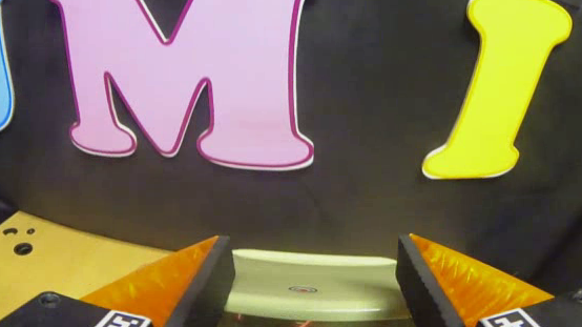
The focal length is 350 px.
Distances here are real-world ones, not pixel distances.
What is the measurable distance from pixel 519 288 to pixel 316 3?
1.071 feet

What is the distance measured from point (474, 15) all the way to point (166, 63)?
35.8 cm

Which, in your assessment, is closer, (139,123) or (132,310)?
(132,310)

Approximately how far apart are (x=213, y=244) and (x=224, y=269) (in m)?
0.014

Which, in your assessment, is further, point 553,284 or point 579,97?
point 553,284

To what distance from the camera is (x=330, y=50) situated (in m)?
0.339

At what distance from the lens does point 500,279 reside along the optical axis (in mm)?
99

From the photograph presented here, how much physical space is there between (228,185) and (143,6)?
0.287m

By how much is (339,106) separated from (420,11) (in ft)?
0.507

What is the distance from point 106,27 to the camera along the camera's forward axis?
32.5cm

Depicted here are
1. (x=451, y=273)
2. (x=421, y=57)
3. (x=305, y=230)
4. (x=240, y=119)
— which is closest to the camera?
(x=451, y=273)

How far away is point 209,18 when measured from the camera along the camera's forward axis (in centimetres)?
31.9

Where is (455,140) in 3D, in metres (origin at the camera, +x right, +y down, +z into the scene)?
(0.213, -0.027, 0.400)

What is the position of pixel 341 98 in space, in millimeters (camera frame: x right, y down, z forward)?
(58, -84, 374)

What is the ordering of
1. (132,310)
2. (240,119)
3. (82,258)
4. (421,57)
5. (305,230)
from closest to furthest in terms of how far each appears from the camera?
1. (132,310)
2. (421,57)
3. (240,119)
4. (305,230)
5. (82,258)

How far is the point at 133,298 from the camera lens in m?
0.097

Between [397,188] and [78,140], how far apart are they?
473 millimetres

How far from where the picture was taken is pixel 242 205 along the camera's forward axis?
49.4 cm

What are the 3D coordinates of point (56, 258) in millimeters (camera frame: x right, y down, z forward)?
(-509, 266, 576)

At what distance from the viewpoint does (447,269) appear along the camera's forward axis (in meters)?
0.116

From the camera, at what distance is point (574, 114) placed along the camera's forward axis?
1.207 feet

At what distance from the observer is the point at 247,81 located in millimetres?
364
